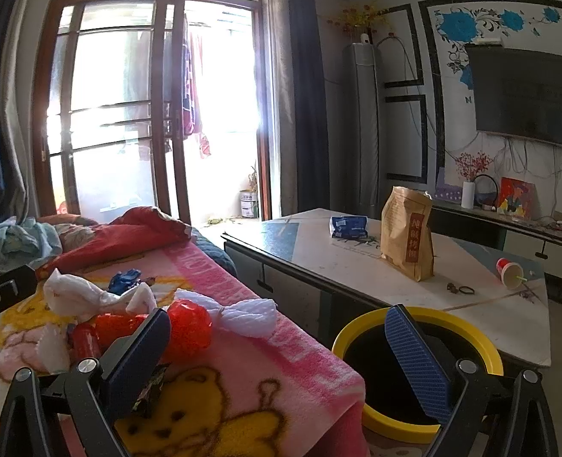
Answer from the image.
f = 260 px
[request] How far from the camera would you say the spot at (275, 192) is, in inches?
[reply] around 81.4 in
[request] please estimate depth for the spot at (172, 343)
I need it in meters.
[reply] around 0.241 m
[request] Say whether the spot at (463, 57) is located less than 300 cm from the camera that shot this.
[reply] yes
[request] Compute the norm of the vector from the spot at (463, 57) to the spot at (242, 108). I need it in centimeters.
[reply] around 222.0 cm
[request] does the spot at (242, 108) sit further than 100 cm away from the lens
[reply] yes
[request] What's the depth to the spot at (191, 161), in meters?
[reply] around 2.456 m
